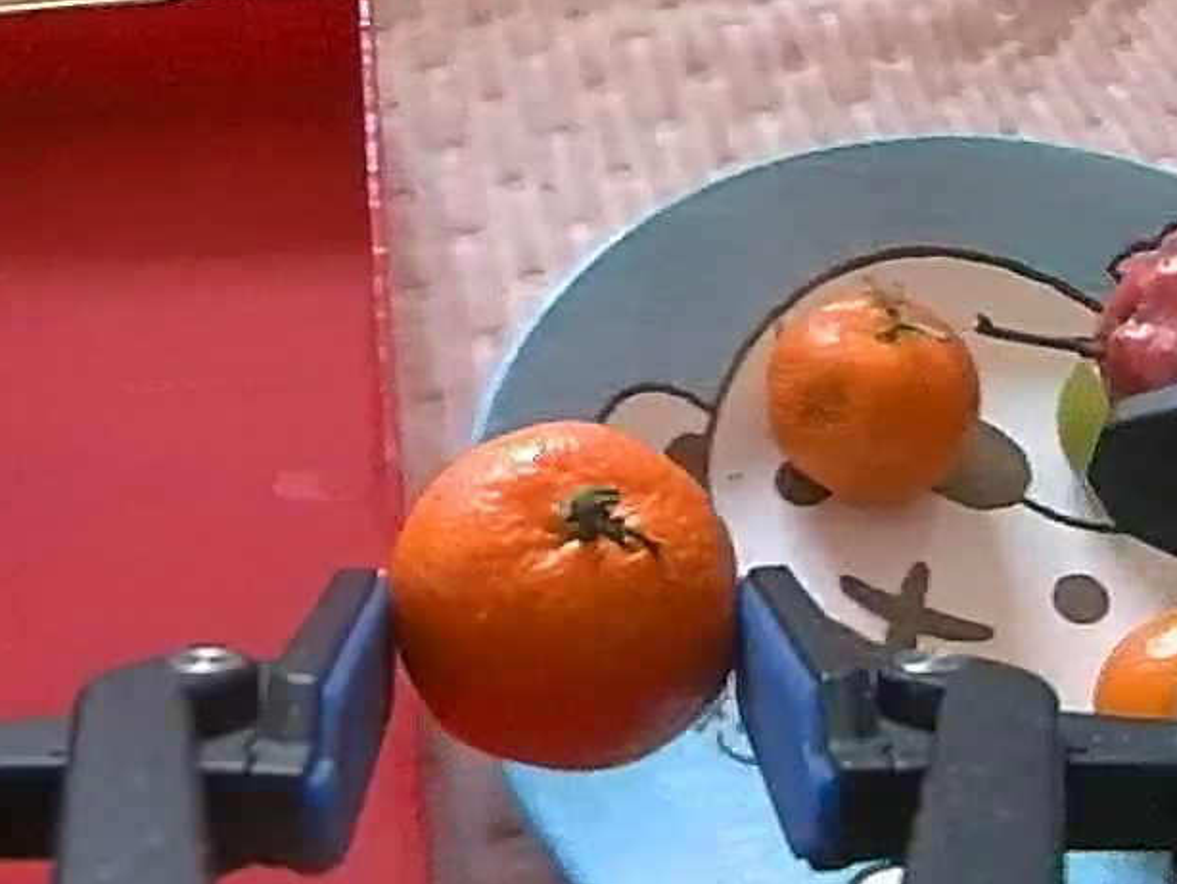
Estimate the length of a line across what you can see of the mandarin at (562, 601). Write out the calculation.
Actual span ≈ 3.7 cm
Endpoints: (562, 420), (562, 771)
Apparent span = 771 − 420 = 351 px
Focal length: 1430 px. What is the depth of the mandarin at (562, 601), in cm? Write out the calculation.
Distance = focal length × actual span ÷ apparent span = 1430 × 3.7 ÷ 351 = 15.1 cm
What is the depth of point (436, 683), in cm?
14.4
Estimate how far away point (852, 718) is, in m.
0.11
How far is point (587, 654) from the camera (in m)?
0.14
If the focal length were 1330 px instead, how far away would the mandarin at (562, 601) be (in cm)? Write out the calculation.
Distance = focal length × actual span ÷ apparent span = 1330 × 3.7 ÷ 351 = 14.0 cm
